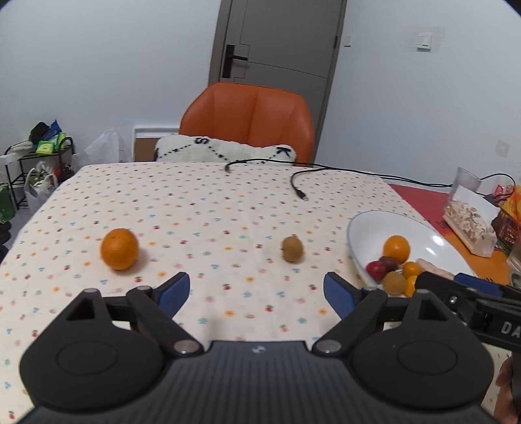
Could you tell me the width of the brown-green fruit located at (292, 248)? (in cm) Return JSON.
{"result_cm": 2.4}

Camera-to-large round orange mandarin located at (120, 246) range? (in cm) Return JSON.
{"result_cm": 20.1}

